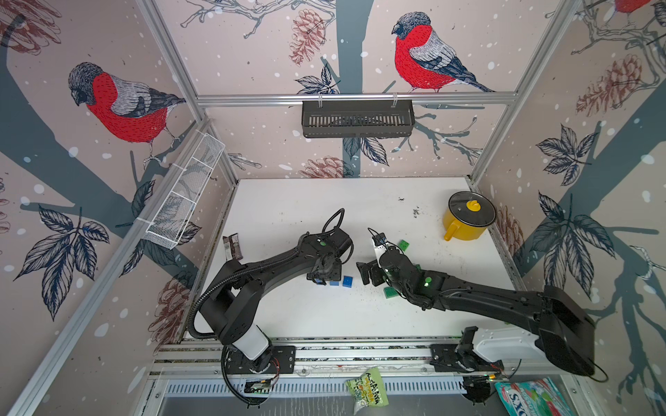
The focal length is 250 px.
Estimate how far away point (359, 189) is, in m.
1.221
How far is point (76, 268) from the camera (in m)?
0.549
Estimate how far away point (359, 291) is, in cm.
88.3
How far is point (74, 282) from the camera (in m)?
0.543
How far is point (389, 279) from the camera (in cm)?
63.6
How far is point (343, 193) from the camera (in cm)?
118.4
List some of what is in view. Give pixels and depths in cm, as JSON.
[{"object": "white wire mesh shelf", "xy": [169, 220], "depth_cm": 81.0}]
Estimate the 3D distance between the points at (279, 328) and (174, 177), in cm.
57.6
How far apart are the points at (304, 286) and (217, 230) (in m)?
0.503
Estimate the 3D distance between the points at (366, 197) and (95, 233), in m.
0.899
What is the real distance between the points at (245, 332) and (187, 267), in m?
0.573
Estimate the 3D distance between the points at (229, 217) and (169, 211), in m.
0.277
